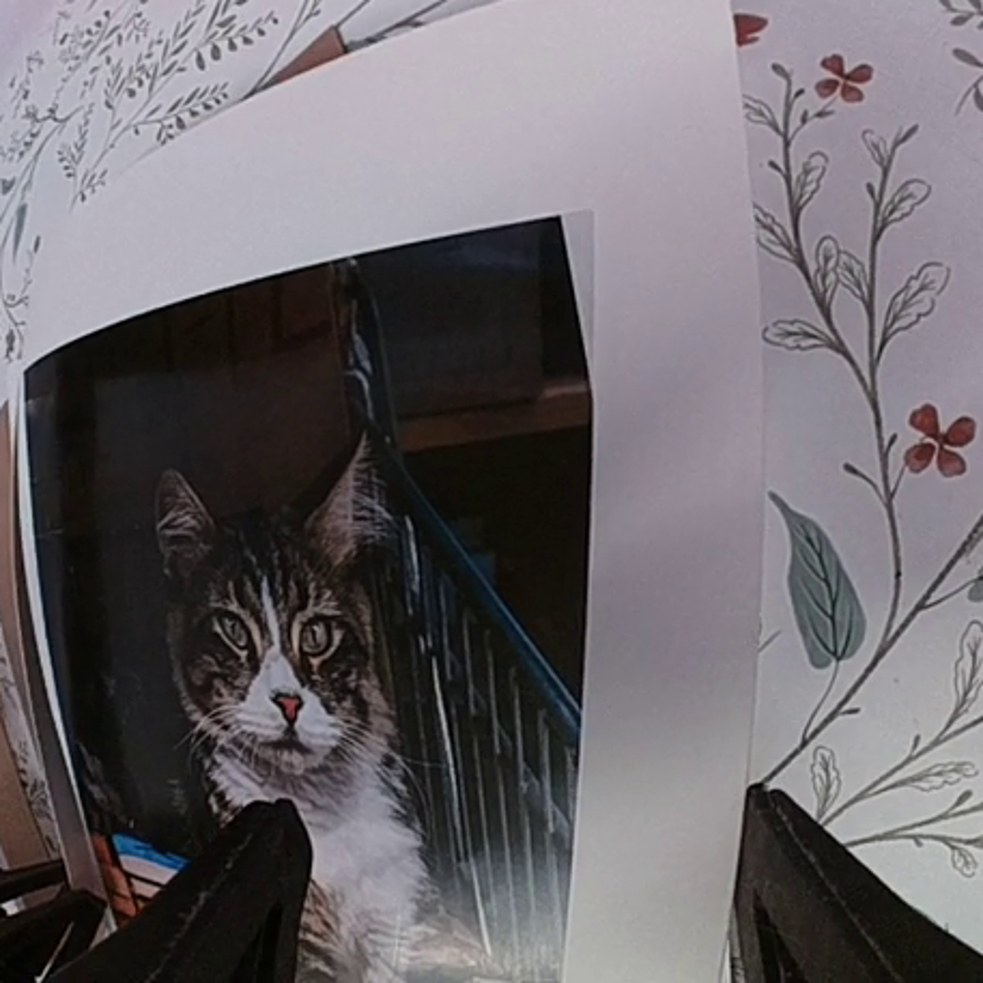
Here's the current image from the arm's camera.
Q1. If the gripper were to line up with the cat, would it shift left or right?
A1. left

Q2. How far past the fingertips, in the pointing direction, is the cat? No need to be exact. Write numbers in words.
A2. ten centimetres

